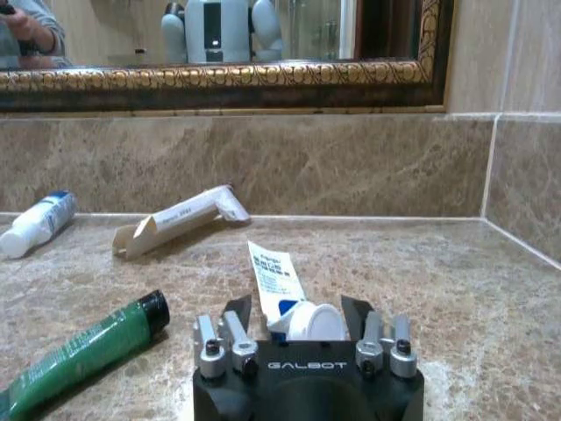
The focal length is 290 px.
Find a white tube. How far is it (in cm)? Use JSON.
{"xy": [36, 223], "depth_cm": 37.0}
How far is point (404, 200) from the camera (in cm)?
45.0
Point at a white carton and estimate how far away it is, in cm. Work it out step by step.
Pixel: (181, 219)
Endpoints: (113, 242), (240, 202)
Apparent span = √((240 - 113)² + (242 - 202)²) = 133 px
True span ≈ 17.6 cm
Depth = focal length · true span / apparent span = 290 · 17.6 / 133 = 38.4 cm
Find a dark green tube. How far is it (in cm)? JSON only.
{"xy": [88, 346], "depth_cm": 19.1}
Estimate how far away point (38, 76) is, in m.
0.442
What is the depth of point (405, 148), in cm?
43.4
